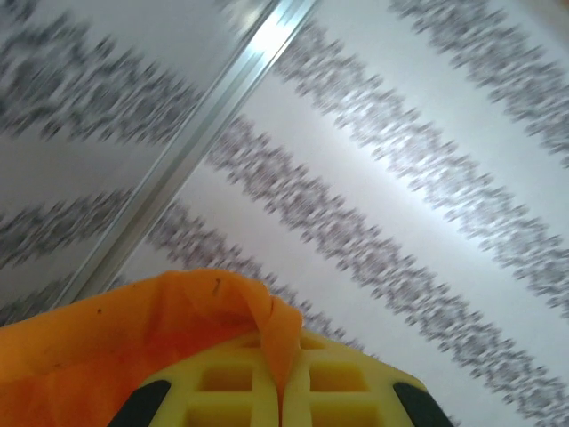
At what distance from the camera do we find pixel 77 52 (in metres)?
0.188

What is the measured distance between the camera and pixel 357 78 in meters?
0.409

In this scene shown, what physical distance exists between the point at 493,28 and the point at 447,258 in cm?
27.3

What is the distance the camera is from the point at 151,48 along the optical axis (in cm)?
24.2

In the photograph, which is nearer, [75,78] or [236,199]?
[75,78]

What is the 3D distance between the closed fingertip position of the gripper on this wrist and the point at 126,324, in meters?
0.045

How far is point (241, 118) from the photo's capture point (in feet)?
1.395

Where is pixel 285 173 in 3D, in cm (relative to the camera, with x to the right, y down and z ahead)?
(0.9, -5.4, 43.5)

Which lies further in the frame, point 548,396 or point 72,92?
point 548,396

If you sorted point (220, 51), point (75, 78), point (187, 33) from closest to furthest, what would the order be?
1. point (75, 78)
2. point (187, 33)
3. point (220, 51)

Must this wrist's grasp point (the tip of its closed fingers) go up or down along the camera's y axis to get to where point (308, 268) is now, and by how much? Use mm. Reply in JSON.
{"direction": "down", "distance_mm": 33}

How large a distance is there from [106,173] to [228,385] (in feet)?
0.967

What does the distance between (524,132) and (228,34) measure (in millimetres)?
357

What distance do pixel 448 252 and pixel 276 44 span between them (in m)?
0.328

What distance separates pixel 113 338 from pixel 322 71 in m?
0.384

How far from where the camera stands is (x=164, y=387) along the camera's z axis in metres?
0.062

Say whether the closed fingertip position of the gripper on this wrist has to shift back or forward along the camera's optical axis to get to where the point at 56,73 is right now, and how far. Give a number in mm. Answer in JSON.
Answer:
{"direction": "forward", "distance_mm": 91}

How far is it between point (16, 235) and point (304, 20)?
35.7cm

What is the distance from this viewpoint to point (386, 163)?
16.78 inches

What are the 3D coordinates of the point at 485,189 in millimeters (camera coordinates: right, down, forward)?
(254, -32, 425)

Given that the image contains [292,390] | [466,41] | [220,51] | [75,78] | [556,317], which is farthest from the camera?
[556,317]

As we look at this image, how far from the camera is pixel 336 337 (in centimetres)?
47.4

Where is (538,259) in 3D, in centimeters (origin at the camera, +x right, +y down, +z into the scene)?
(32.8, 5.4, 43.7)

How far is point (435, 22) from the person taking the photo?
393 mm

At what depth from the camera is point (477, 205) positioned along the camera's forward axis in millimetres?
429

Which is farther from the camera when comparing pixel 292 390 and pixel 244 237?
pixel 244 237

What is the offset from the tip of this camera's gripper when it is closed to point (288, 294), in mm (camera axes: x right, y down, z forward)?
(12, 70, 372)
